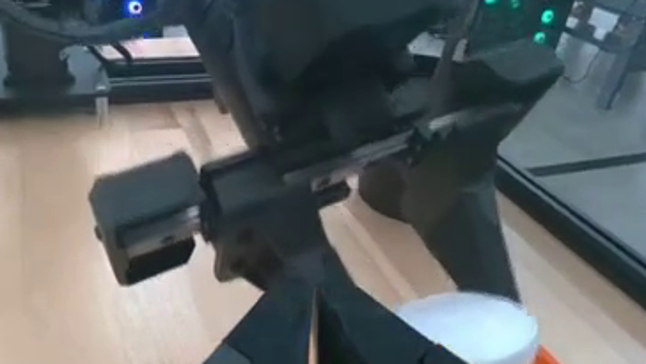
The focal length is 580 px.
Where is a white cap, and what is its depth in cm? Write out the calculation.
Pixel: (476, 324)
Edge pixels: (422, 298), (534, 354)
Size in pixels = sqrt((534 - 422)**2 + (354 - 298)**2) = 125 px
Physical size ~ 3.7 cm
Distance from the camera = focal length * physical size / size in pixels = 580 * 3.7 / 125 = 17.2 cm
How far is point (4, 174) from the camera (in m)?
0.440
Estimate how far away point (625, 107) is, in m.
3.103
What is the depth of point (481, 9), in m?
3.341
